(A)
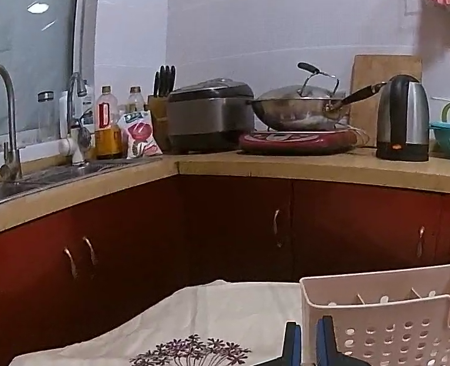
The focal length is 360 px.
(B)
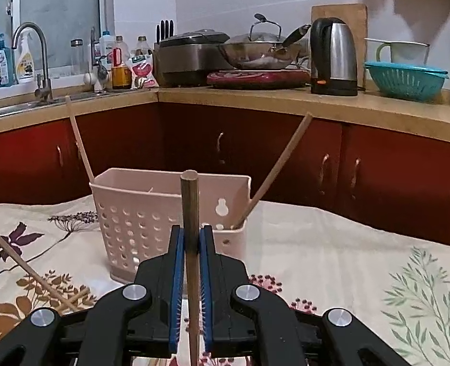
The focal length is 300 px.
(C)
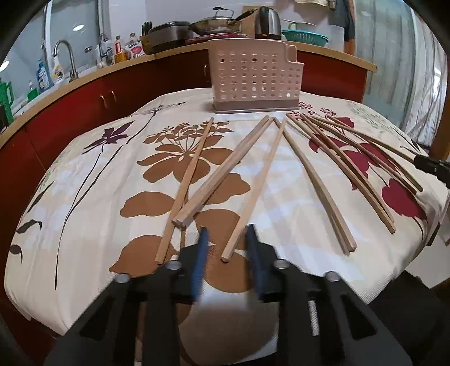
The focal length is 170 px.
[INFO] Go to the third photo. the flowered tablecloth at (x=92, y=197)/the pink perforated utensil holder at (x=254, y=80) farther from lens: pink perforated utensil holder
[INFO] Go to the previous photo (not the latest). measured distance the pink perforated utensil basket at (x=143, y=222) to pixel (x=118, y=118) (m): 0.761
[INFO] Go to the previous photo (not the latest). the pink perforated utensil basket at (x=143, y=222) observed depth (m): 0.321
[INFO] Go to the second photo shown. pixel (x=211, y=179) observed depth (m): 0.350
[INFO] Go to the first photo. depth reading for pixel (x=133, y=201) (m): 0.922
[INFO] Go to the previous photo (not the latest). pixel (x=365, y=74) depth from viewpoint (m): 0.979
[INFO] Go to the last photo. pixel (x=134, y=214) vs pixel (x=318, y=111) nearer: pixel (x=134, y=214)
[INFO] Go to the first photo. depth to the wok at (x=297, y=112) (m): 1.036
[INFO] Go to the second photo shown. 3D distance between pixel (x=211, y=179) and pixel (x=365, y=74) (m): 0.928
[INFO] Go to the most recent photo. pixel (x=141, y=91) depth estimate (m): 0.737
